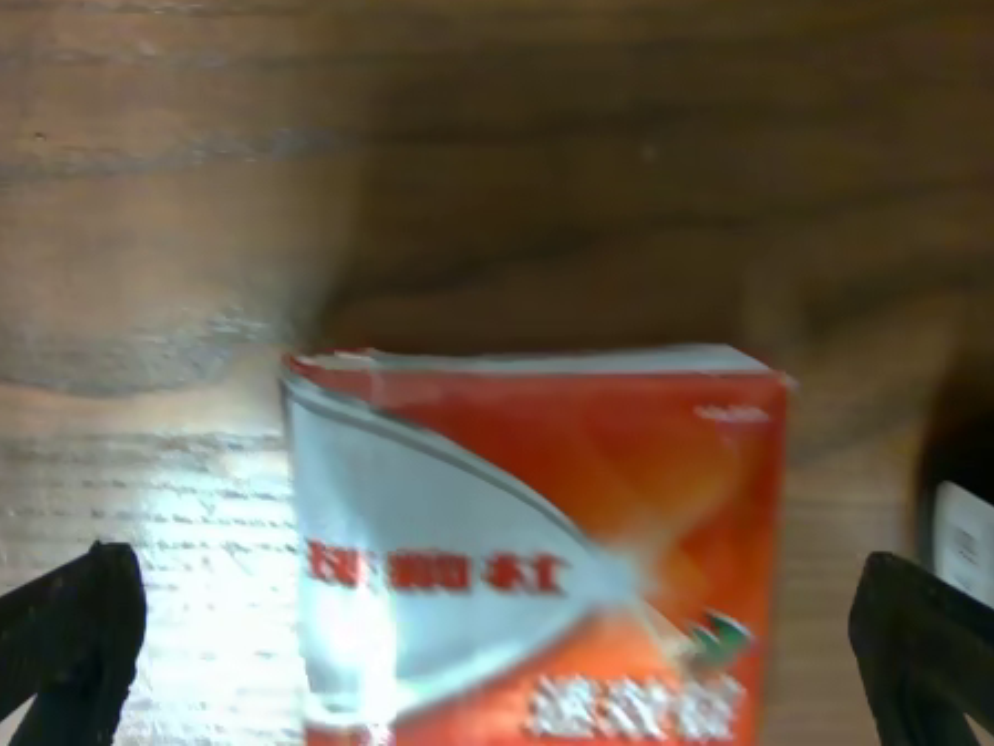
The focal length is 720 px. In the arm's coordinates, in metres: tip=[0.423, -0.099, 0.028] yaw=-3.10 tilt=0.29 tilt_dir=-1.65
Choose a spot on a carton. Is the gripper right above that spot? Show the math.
Carton: pixel (536, 556)
Where the gripper would land: (493, 587)
Offset right in the image ~ 0.006 m
Offset up in the image ~ 0.004 m
Image right, in the arm's axes = (cos(yaw), sin(yaw)) = (cos(-3.10), sin(-3.10)) = (-0.999, -0.042)
Image up, in the arm's axes = (-sin(yaw), cos(yaw)) = (0.042, -0.999)
Move = offset right * image right + offset up * image up = 0.006 * (-0.999, -0.042) + 0.004 * (0.042, -0.999) = (-0.006, -0.004) m
Target = tip + move = (0.423, -0.099) + (-0.006, -0.004) = (0.417, -0.103) m
Length of the move = sqrt((-0.006)**2 + (-0.004)**2) = 0.007 m
Lined up (within 0.02 m)? 0.007 < 0.02, so yes
